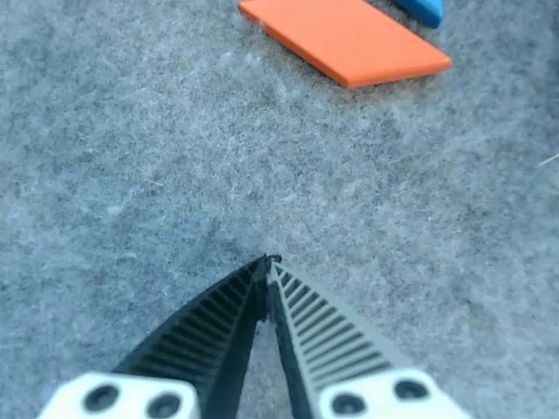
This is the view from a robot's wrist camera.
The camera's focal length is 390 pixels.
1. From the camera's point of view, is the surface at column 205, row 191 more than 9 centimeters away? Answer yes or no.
Yes.
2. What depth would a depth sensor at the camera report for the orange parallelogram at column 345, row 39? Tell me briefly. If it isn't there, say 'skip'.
It's roughly 13.3 centimeters from the lens.
